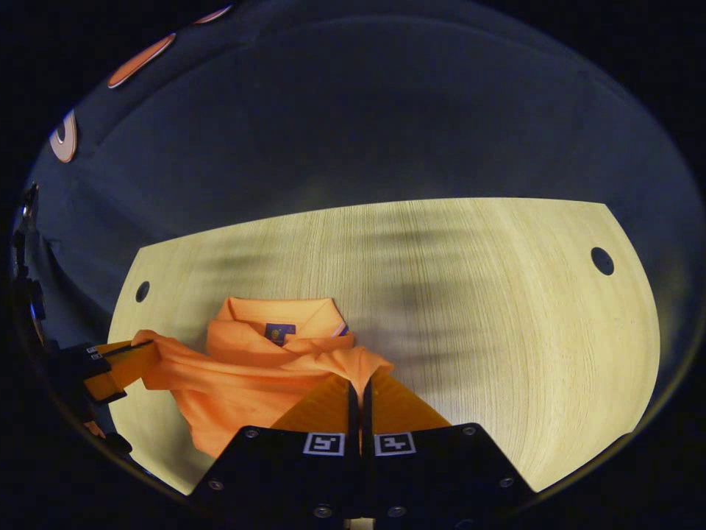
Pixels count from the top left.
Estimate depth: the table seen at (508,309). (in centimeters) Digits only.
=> 21.9
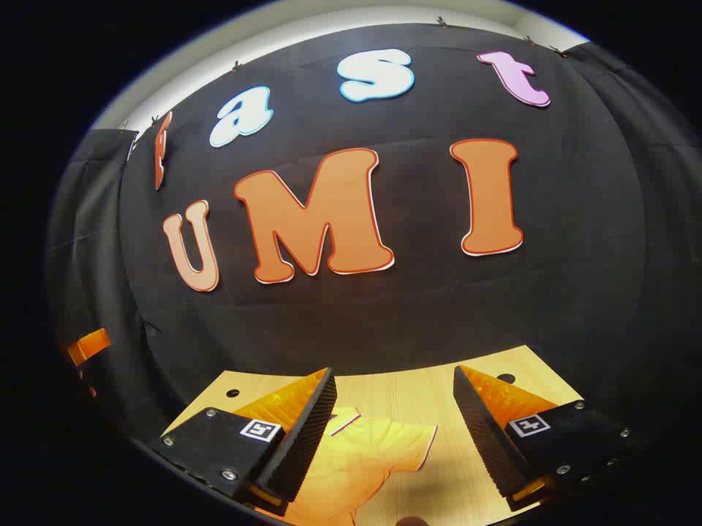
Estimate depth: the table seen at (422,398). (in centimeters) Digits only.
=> 47.1
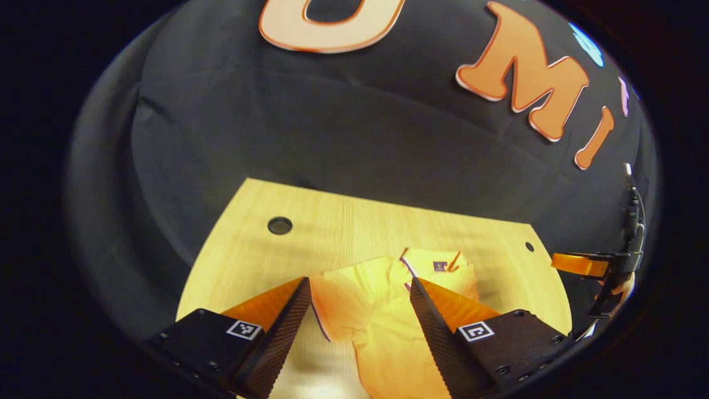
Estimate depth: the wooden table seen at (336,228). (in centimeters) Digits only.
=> 47.2
